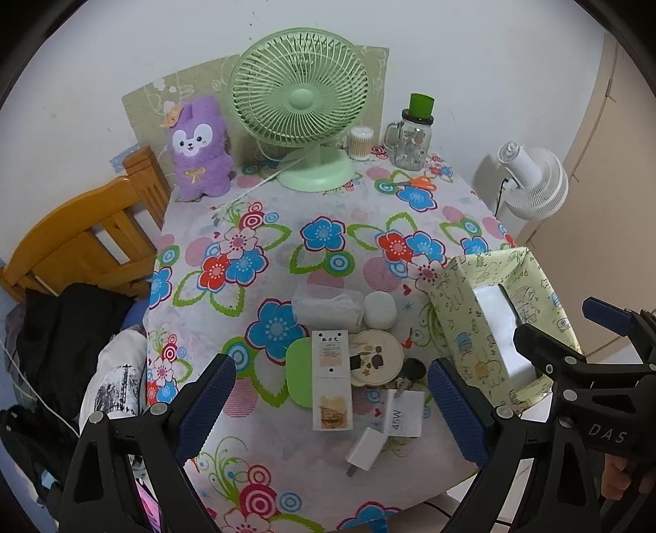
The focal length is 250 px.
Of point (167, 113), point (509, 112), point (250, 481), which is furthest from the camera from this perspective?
point (509, 112)

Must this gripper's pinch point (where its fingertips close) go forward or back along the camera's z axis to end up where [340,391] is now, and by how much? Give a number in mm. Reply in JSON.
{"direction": "forward", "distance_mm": 133}

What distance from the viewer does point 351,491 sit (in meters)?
0.22

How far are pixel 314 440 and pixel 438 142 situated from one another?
32.06 inches

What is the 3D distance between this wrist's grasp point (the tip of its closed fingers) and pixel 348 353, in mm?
165

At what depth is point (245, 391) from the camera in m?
0.29

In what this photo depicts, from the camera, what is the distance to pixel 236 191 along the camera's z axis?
1.616 ft

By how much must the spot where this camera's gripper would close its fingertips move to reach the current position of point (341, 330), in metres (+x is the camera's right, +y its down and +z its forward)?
(0.014, 0.019, 0.174)

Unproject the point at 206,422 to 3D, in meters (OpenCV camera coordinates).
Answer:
(-0.049, 0.054, 0.080)

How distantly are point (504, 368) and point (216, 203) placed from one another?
0.56 meters

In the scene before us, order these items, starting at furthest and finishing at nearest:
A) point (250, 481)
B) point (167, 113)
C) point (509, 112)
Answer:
point (509, 112)
point (167, 113)
point (250, 481)

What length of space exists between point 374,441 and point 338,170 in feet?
1.60

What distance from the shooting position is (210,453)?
239mm

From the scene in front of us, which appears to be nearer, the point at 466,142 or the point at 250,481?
the point at 250,481

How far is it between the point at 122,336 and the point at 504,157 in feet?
3.98

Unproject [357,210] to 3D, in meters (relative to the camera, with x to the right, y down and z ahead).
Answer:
(0.050, -0.141, 0.454)

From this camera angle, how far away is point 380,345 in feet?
1.03

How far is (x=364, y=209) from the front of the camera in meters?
0.46

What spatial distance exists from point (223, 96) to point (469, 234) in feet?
1.91

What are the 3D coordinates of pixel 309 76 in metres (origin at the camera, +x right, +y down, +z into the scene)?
(-0.029, -0.283, 0.253)

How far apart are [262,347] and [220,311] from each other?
8.8cm

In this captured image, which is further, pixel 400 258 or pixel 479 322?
pixel 400 258

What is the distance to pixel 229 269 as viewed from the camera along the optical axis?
38.5 centimetres

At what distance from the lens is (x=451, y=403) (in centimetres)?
8.6

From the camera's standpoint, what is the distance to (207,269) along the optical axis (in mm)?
384

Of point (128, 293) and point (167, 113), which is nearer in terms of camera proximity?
point (167, 113)

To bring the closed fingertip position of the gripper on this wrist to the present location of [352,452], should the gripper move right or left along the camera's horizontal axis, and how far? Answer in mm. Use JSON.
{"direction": "right", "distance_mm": 23}
